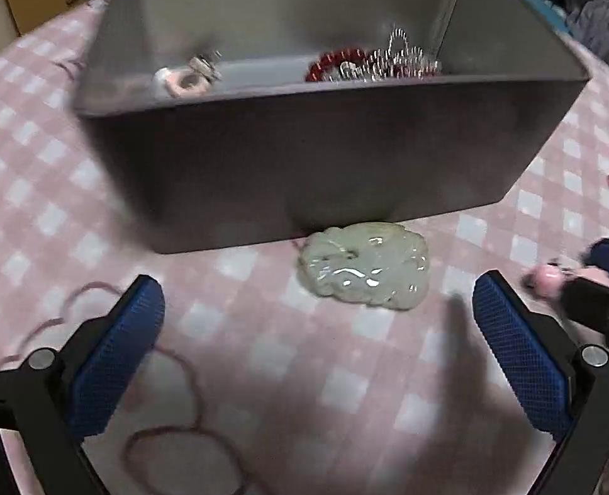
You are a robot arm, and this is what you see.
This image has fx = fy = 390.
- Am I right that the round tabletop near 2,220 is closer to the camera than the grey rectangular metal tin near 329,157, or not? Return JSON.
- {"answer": false}
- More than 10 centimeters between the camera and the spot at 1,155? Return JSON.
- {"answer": true}
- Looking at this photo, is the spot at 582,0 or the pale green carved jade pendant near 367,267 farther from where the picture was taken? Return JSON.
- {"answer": "spot at 582,0"}
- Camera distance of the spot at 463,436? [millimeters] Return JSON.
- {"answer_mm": 107}
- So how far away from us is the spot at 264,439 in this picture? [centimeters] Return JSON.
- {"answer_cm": 10.5}
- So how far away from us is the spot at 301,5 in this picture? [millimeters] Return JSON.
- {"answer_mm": 143}
